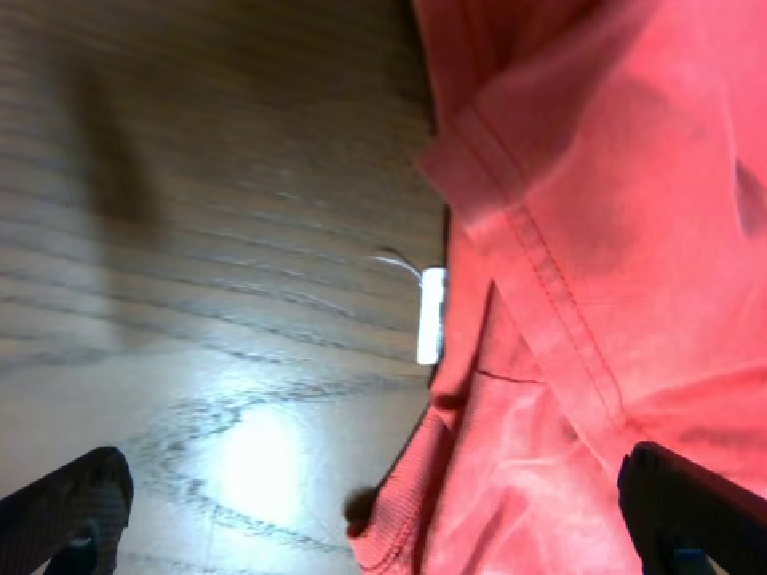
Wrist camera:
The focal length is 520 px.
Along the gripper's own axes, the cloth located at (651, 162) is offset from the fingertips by 7.9 centimeters right, 4.0 centimeters up and 7.7 centimeters forward.
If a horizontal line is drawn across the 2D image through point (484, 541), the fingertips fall above it.
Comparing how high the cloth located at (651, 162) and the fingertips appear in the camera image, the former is higher.
